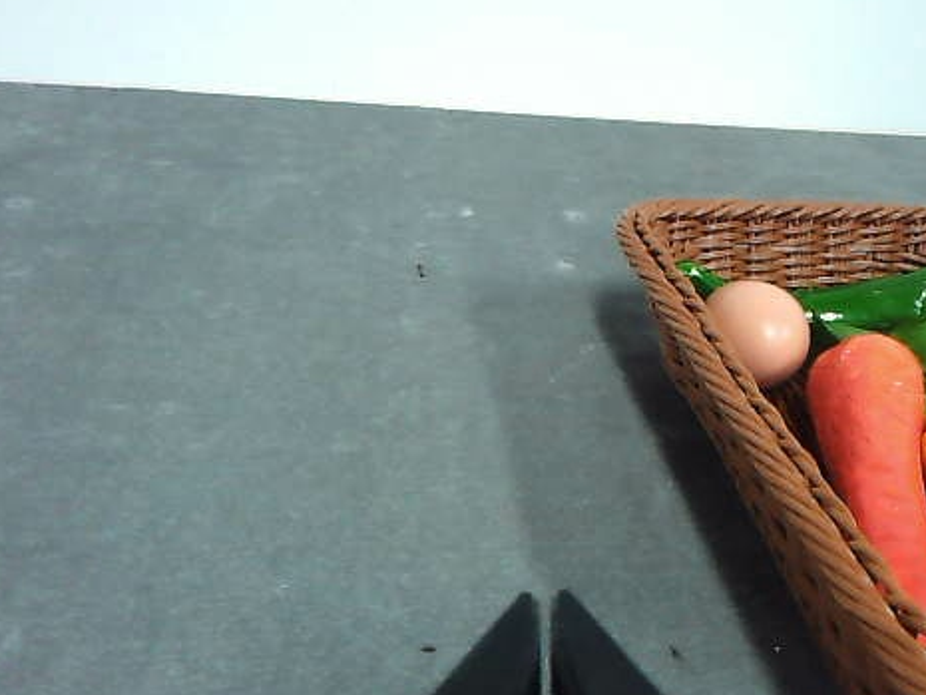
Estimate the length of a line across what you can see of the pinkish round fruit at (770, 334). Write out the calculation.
Physical size ≈ 4.5 cm
Edges: (723, 287), (801, 365)
Size in pixels = √((801 - 723)² + (365 - 287)²) = 110 px
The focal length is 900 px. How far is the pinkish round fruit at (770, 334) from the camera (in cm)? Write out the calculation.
Depth = focal length × physical size / size in pixels = 900 × 4.5 / 110 = 36.8 cm
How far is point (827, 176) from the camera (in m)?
0.660
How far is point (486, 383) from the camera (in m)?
0.386
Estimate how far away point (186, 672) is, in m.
0.251
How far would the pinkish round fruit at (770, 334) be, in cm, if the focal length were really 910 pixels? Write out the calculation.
Depth = focal length × physical size / size in pixels = 910 × 4.5 / 110 = 37.2 cm
